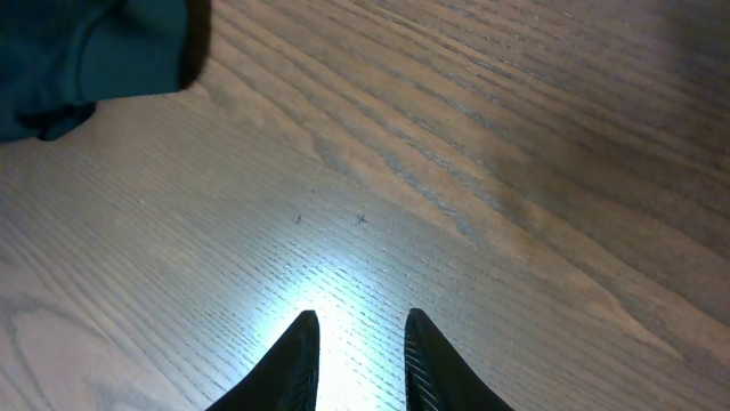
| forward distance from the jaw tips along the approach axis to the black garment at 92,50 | 7 inches |
